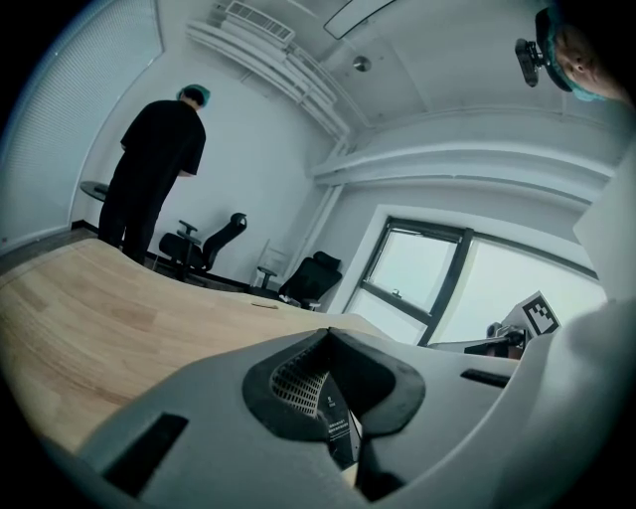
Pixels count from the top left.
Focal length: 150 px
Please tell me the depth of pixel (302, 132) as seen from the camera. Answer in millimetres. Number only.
1920
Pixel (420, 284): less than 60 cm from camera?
No.
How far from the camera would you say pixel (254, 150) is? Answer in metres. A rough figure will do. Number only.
1.65
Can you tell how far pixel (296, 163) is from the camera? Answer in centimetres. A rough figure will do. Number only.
202
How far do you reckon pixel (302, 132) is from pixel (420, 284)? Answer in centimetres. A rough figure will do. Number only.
258
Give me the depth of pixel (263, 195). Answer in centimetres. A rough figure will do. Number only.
190
